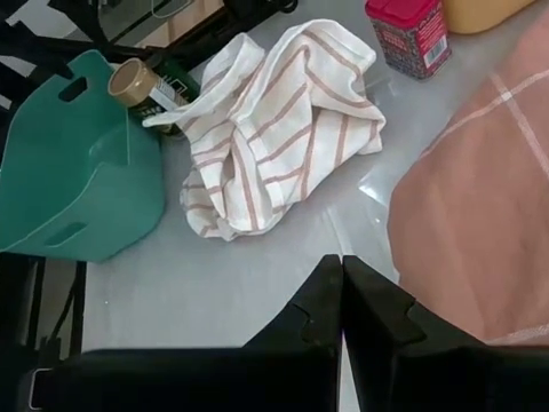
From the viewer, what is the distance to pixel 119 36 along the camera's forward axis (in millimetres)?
819

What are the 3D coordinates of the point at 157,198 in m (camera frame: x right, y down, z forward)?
(-0.151, -0.010, 0.498)

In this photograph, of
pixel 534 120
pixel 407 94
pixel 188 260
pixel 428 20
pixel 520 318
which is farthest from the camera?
pixel 188 260

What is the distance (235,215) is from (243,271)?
0.227 feet

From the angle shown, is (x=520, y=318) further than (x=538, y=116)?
No

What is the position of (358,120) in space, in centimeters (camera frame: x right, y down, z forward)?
(8.5, -8.6, 36.7)

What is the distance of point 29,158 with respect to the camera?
57.4 cm

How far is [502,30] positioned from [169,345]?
1.605 ft

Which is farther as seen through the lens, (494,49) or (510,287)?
(494,49)

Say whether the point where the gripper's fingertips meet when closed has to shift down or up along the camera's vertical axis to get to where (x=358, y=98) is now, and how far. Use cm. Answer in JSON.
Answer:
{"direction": "up", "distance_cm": 12.1}

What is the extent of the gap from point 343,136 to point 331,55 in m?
0.080

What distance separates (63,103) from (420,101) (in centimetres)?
53.4

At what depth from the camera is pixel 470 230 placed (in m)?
0.267

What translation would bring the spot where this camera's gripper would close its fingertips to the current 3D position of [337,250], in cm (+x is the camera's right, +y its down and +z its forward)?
(4.2, 2.4, 25.3)

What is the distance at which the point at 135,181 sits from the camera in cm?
46.3

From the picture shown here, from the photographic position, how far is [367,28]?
454 mm

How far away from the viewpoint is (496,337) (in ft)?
0.766

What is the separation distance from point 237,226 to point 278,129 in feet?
0.352

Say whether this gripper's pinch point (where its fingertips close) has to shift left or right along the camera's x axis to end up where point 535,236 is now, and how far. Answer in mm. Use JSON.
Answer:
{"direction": "right", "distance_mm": 158}

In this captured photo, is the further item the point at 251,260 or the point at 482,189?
the point at 251,260

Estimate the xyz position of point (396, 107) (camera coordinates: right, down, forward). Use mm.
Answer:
(131, -107, 389)

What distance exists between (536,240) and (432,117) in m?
0.170

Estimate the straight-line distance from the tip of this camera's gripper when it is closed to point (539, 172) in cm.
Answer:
23.0

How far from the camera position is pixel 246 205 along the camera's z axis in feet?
1.250

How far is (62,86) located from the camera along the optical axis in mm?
587

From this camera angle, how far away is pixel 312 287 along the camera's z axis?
0.266 ft

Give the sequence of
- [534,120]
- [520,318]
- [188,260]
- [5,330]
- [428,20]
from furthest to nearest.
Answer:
[5,330]
[188,260]
[428,20]
[534,120]
[520,318]
